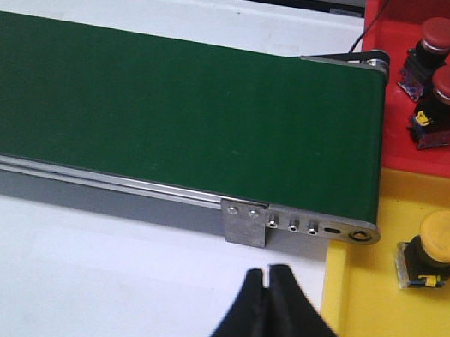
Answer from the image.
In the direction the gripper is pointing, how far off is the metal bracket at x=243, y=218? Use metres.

~0.187 m.

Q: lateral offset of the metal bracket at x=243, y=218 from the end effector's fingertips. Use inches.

Left: 0.8 in.

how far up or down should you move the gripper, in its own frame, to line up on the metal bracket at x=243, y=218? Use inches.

Down: 2.5 in.

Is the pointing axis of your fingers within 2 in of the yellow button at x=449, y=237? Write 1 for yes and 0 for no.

0

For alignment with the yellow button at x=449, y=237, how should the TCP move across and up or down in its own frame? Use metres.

Right: 0.116 m; down: 0.058 m.

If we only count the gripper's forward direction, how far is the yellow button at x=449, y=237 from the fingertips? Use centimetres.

~15.0 cm.

